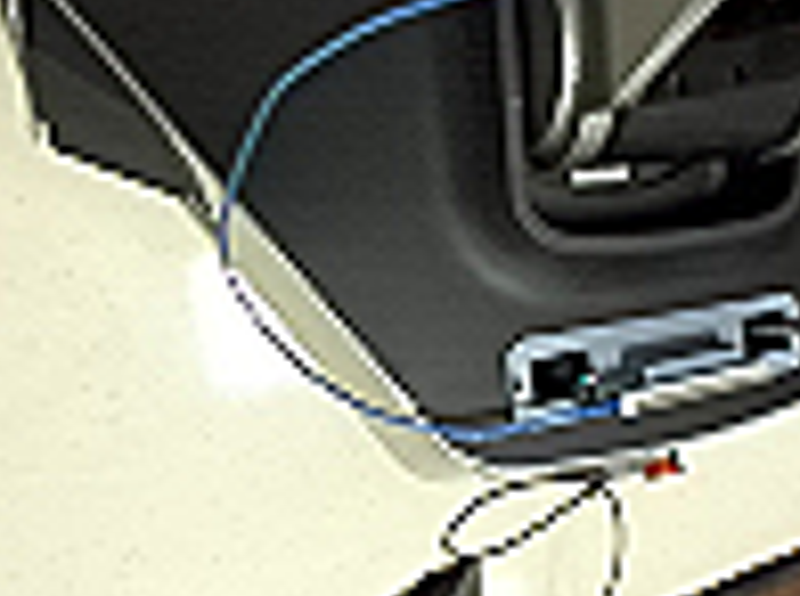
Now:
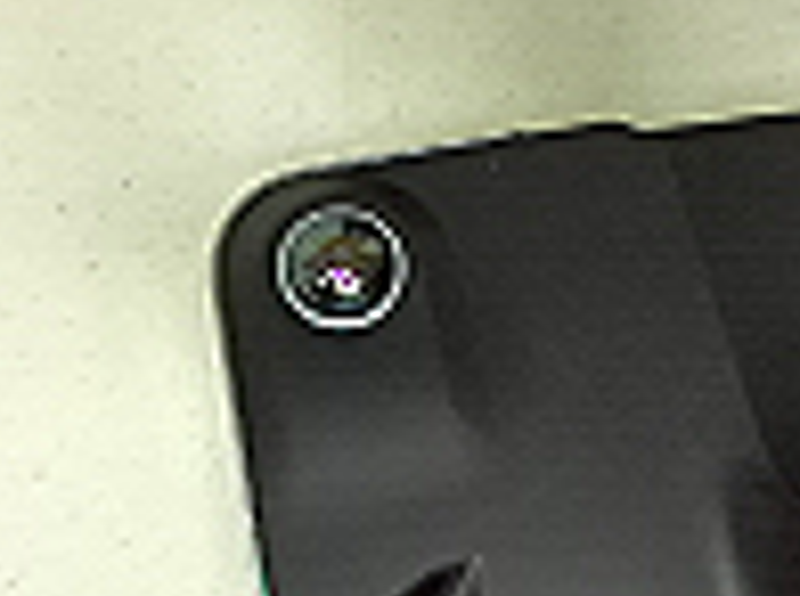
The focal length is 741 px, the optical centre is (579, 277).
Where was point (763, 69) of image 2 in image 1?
out of view
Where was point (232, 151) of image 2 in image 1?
out of view
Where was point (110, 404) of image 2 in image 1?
out of view
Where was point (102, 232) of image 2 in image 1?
out of view
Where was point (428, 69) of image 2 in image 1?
out of view
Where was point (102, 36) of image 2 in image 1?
out of view
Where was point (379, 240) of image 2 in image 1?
out of view
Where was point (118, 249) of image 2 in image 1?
out of view
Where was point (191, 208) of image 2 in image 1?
out of view
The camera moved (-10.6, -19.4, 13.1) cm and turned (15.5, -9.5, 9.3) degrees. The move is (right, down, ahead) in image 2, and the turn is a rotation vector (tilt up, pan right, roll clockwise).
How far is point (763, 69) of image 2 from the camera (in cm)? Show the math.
Same point in image 1: out of view, so can't triangulate
Depth by eye ≈ 77.4 cm
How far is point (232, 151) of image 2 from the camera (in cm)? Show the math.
Same point in image 1: out of view, so can't triangulate
Depth by eye ≈ 60.5 cm
